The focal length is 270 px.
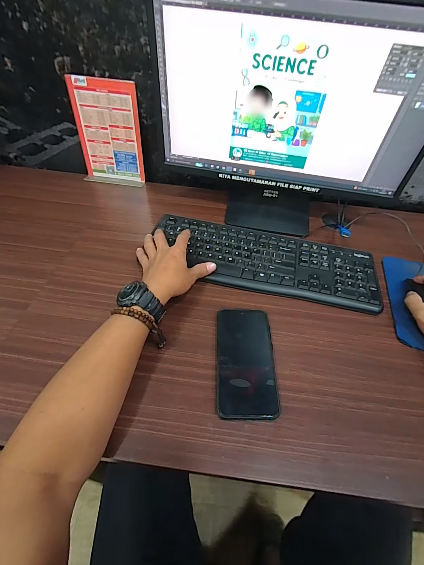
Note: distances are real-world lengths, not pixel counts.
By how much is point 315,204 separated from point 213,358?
0.473m

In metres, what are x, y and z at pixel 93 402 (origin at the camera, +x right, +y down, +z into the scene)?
(-0.124, 0.127, 0.282)

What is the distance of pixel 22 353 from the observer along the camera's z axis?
38.0 centimetres

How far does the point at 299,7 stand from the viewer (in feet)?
1.226

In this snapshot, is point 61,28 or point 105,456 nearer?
point 105,456

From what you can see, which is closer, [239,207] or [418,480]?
[418,480]

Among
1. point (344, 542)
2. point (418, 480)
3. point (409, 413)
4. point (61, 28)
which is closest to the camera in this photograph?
point (418, 480)

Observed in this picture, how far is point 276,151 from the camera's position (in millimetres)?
517

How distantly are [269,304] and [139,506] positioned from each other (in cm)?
39.5

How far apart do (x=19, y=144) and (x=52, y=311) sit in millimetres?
560

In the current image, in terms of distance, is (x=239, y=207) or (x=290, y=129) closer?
(x=290, y=129)

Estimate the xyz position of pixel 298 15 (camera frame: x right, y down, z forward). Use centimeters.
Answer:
(12.5, -38.5, 37.9)

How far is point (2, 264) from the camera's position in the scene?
486mm

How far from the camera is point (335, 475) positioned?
0.298 metres

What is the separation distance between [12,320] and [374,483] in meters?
0.531

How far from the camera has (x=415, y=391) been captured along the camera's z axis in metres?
0.367

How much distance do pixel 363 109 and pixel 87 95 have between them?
1.841ft

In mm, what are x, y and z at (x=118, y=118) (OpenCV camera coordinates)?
(-210, -372, 606)

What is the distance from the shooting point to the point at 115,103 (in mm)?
588

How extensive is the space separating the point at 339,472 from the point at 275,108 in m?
0.551

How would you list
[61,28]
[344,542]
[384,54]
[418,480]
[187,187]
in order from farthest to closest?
[187,187]
[61,28]
[344,542]
[384,54]
[418,480]

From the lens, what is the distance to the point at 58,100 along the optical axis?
1.999ft

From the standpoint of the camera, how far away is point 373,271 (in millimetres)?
487
